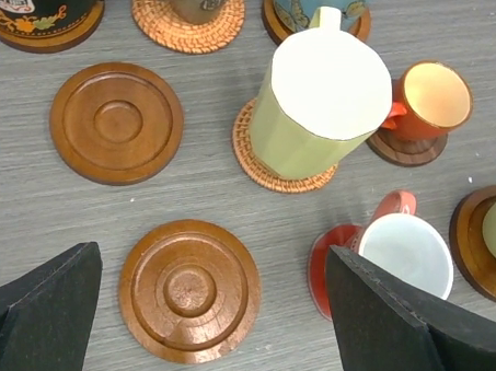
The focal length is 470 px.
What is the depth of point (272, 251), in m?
0.39
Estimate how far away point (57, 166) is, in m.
0.38
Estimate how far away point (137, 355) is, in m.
0.35
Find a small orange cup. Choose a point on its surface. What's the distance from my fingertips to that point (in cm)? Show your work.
Where the fingertips would meet: pixel (209, 252), depth ≈ 14.9 cm
Small orange cup: pixel (430, 109), depth ≈ 38.6 cm
Ahead = object depth - fingertip depth = 38.6 - 14.9 = 23.7 cm
Right of the fingertips ≈ 17.6 cm
Down from the fingertips ≈ -8.7 cm
Distance = sqrt(ahead^2 + right^2 + down^2) = sqrt(23.7^2 + 17.6^2 + (-8.7)^2) = 30.8 cm
